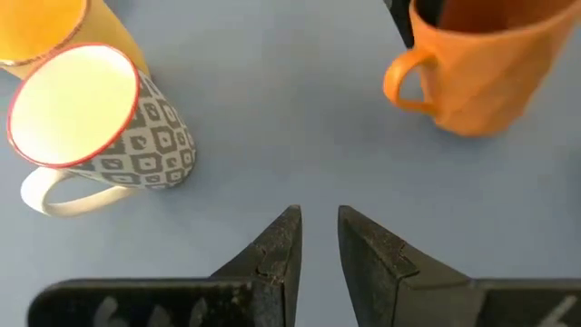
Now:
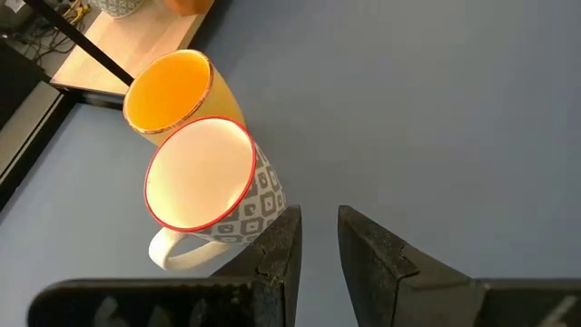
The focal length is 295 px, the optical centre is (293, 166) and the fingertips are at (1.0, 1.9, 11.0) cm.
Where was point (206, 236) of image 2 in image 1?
[91, 174]
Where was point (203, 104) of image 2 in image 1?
[80, 32]
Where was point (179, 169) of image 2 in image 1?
[49, 104]
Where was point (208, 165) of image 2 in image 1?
[85, 97]
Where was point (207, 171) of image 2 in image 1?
[85, 103]
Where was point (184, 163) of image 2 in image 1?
[57, 97]
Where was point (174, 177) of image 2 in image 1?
[44, 113]
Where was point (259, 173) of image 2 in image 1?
[145, 103]
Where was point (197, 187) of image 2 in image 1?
[73, 121]
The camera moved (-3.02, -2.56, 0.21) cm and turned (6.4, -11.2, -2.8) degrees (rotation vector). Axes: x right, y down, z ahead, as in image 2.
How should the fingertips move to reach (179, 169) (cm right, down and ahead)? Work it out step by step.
Match in image 1: (49, 104)
Lens distortion: small
With the camera's turn undone = (49, 104) rotated by (-6.4, 11.2, 2.8) degrees = (139, 134)
Parallax in x = 139 − 179 = -40 px
Pixels from centre = 139 − 293 = -154 px
Depth = (focal length × move right − pixels from centre × move ahead) / parallax = (295 × (-3.02) − (-154) × 0.21) / (-40) = (-890.9 − (-32.34)) / (-40) = -858.56 / (-40) = 21.5 cm
Right of the camera = (x − centre x) × depth / focal length = (179 − 293) × 21.5 / 295 = -8.3 cm
Down from the camera = (y − centre y) × depth / focal length = (169 − 166) × 21.5 / 295 = 0.2 cm
From the fingertips = (right, down, depth) − fingertips = (-8.3, 0.2, 21.5) − (1.0, 1.9, 11.0) = (-9.3, -1.7, 10.5) cm
Between the fingers? no
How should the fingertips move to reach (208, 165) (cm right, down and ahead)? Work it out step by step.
Match in image 1: (85, 97)
Lens distortion: small
With the camera's turn undone = (85, 97) rotated by (-6.4, 11.2, 2.8) degrees = (167, 129)
Parallax in x = 167 − 208 = -41 px
Pixels from centre = 167 − 293 = -126 px
Depth = (focal length × move right − pixels from centre × move ahead) / parallax = (295 × (-3.02) − (-126) × 0.21) / (-41) = (-890.9 − (-26.46)) / (-41) = -864.44 / (-41) = 21.1 cm
Right of the camera = (x − centre x) × depth / focal length = (208 − 293) × 21.1 / 295 = -6.1 cm
Down from the camera = (y − centre y) × depth / focal length = (165 − 166) × 21.1 / 295 = -0.1 cm
From the fingertips = (right, down, depth) − fingertips = (-6.1, -0.1, 21.1) − (1.0, 1.9, 11.0) = (-7.1, -2.0, 10.1) cm
Between the fingers? no
